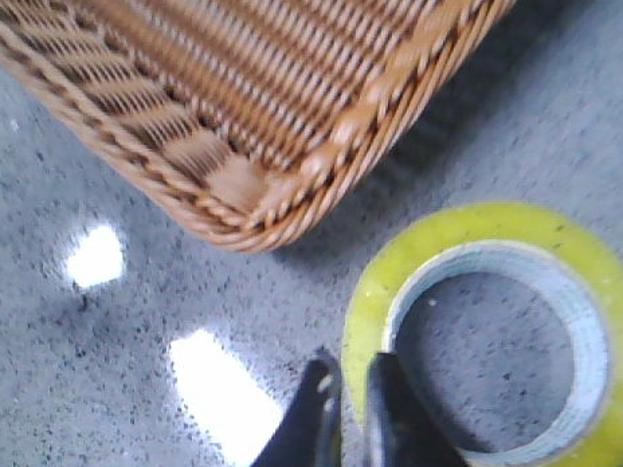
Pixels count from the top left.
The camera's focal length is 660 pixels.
distance from camera to the spot at pixel column 485, row 436 = 27 centimetres
distance from camera to the spot at pixel column 144, row 405 = 30 centimetres
distance from camera to the spot at pixel column 208, row 113 = 31 centimetres
distance from camera to the spot at pixel column 250, row 154 = 30 centimetres
distance from camera to the spot at pixel column 153, row 389 = 30 centimetres
distance from camera to the spot at pixel column 502, row 113 = 30 centimetres
the spot at pixel column 250, row 154 / the spot at pixel column 153, row 389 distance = 11 centimetres
